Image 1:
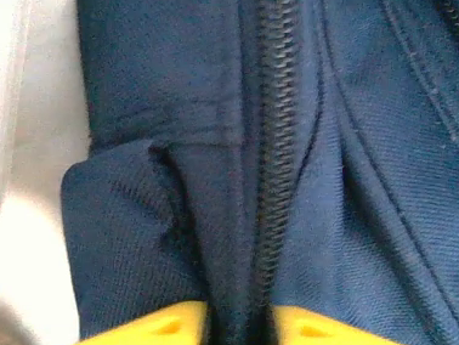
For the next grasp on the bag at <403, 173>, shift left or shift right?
right

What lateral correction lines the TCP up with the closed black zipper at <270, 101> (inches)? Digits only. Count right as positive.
+0.2

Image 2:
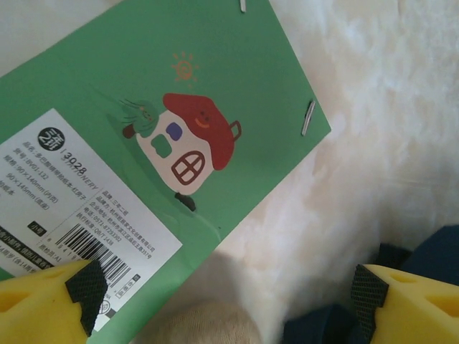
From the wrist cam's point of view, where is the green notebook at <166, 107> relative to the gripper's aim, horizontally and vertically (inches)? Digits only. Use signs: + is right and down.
(-0.9, -1.9)

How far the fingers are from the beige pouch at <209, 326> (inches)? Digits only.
1.2

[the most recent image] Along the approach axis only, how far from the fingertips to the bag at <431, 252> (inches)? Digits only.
2.5

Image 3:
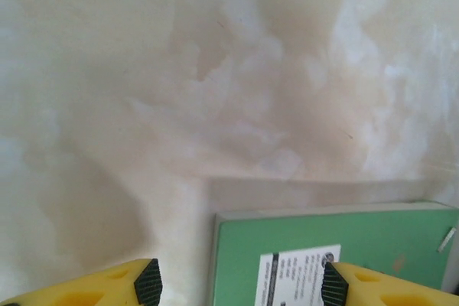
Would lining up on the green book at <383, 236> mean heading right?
Yep.

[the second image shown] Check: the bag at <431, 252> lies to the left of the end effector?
Nope.

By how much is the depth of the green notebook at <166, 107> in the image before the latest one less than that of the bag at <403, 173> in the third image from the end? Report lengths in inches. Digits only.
1.1

